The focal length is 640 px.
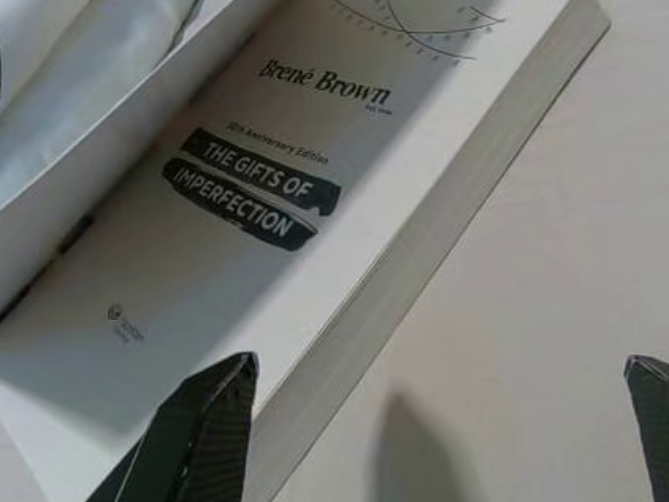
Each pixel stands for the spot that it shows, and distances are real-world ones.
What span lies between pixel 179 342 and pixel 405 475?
0.066m

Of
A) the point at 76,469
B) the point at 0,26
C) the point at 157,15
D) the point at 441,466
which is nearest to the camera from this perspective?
the point at 441,466

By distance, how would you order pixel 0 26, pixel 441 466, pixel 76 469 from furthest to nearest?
pixel 0 26 > pixel 76 469 > pixel 441 466

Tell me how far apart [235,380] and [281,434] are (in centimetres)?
4.8

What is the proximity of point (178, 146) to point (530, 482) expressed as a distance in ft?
0.507

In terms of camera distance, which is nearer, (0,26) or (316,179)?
(316,179)

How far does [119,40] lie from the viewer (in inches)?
12.27

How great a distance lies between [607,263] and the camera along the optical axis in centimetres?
13.0

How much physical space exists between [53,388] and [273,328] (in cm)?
6.8

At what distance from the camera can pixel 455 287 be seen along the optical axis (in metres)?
0.148

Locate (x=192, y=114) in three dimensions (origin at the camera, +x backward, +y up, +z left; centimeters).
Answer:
(-22.5, 4.4, 4.6)

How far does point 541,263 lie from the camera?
13.9 centimetres

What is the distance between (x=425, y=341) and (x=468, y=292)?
0.048 ft

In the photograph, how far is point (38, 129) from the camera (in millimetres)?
286

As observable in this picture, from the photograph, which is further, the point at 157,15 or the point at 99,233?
the point at 157,15

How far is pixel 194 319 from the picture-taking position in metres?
0.164

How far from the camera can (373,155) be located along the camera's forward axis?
0.169 m

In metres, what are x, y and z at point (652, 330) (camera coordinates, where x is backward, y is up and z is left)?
(-0.118, -0.015, -0.060)

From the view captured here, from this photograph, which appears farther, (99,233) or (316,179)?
(99,233)

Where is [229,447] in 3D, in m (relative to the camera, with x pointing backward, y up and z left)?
(-0.090, -0.027, 0.014)

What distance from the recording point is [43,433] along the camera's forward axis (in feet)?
0.554

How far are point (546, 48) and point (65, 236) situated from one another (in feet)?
0.490

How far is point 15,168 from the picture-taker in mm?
278
